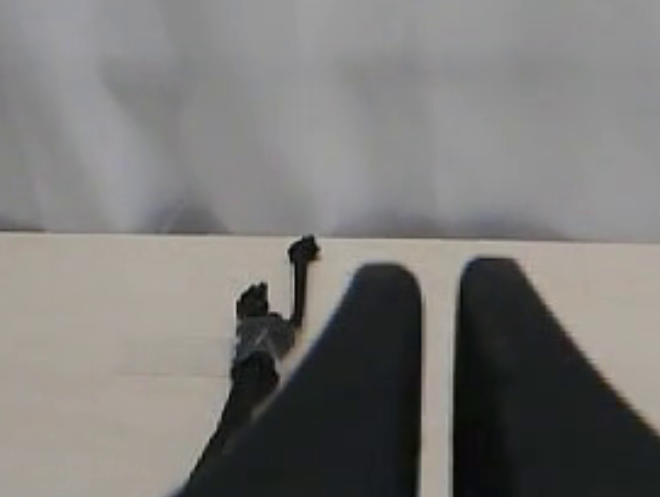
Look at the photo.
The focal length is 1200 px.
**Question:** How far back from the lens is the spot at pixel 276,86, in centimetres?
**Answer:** 71.0 centimetres

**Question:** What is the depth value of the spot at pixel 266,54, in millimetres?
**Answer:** 699 millimetres

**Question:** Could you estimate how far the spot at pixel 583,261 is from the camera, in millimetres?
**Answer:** 698 millimetres

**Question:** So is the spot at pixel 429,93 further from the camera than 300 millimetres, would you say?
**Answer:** yes

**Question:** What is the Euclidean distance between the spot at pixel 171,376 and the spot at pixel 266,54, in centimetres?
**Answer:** 18.9 centimetres

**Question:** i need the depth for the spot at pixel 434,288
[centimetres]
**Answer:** 69.4 centimetres

